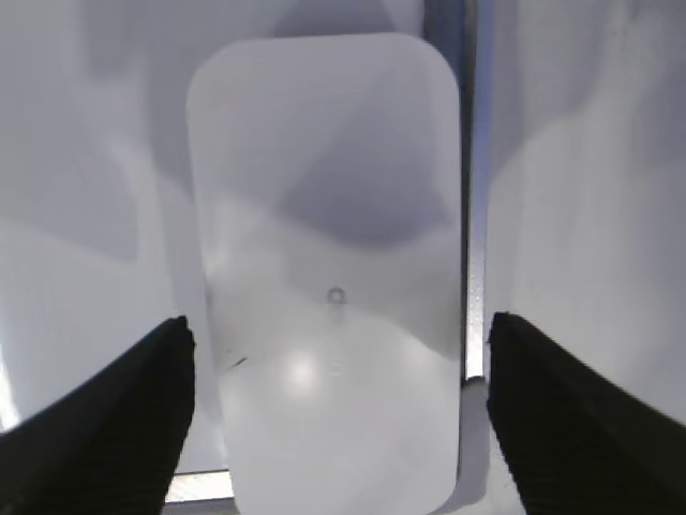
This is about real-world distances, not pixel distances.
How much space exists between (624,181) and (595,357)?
6.2 cm

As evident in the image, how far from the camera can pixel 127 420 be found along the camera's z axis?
0.279 ft

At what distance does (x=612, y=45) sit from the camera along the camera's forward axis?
15.8 cm

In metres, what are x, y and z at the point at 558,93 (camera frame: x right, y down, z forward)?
(0.064, -0.043, 0.160)

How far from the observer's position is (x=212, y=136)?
0.119 m

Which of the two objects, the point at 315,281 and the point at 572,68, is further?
the point at 572,68

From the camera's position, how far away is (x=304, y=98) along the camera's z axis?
11.9cm

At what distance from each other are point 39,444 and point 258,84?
0.081 m

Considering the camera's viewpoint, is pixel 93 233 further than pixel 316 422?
Yes

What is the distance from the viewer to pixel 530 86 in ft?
0.520

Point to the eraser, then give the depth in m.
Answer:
[327, 247], 0.126 m

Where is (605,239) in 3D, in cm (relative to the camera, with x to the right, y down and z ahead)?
(8.5, 0.1, 17.4)

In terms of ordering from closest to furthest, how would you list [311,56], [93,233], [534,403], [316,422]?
[534,403], [311,56], [316,422], [93,233]

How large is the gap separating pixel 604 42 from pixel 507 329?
101 mm

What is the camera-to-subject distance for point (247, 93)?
0.118 m

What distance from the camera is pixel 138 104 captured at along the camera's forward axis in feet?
0.498

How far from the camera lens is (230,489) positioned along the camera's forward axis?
0.174 metres

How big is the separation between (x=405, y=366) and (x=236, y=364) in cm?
4.3
